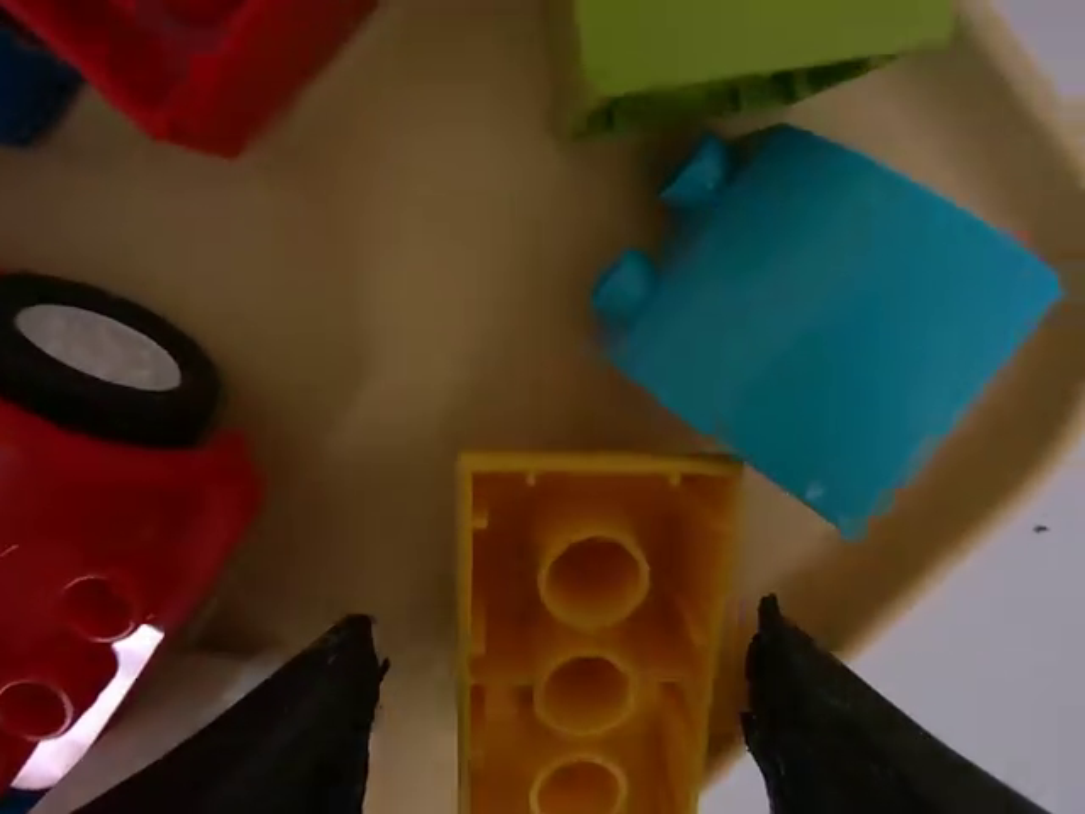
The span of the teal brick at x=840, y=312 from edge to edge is 4 cm.
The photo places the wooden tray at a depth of 9 cm.
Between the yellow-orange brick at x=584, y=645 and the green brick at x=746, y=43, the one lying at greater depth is the yellow-orange brick.
